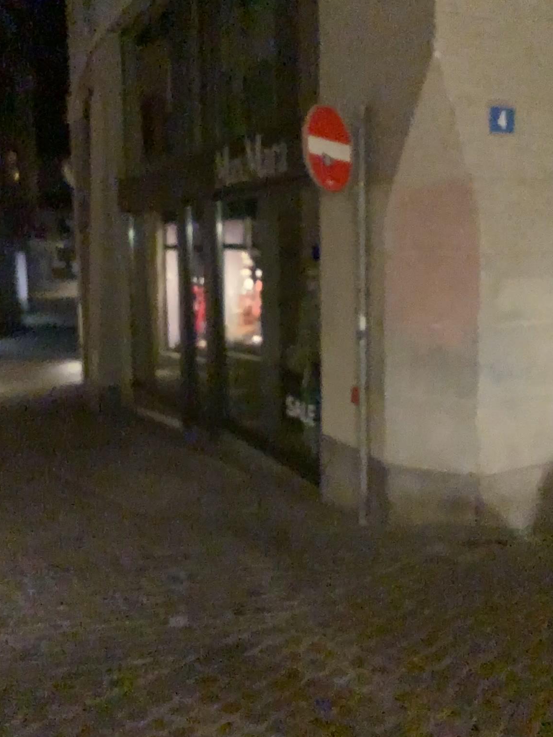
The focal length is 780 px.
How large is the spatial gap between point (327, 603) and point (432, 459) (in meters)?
1.33

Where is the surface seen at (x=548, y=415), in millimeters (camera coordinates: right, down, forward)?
(1701, 295, 4892)

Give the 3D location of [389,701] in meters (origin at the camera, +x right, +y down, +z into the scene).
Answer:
(0.43, 1.25, 3.02)

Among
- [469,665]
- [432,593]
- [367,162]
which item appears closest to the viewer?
[469,665]

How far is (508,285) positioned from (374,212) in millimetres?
929

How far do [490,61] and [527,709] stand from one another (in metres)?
3.36

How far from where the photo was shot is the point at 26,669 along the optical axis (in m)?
3.26

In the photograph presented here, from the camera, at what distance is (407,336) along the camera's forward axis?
4.83m

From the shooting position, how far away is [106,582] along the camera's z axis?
13.9 ft

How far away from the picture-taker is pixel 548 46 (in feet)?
14.8

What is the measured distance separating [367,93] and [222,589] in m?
3.03

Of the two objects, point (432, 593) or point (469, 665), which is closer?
point (469, 665)

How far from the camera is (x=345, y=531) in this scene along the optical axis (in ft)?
16.2

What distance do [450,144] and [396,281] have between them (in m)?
0.90

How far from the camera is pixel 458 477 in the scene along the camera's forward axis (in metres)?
4.78

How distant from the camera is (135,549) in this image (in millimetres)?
4763

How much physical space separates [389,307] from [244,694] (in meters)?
2.57

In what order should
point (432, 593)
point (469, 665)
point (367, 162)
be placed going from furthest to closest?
point (367, 162) → point (432, 593) → point (469, 665)

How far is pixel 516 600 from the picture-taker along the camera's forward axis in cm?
391

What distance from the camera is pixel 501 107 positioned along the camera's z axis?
14.7 feet

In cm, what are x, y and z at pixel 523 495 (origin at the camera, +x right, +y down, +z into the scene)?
(151, 77, 482)

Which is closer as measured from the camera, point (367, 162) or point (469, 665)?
point (469, 665)
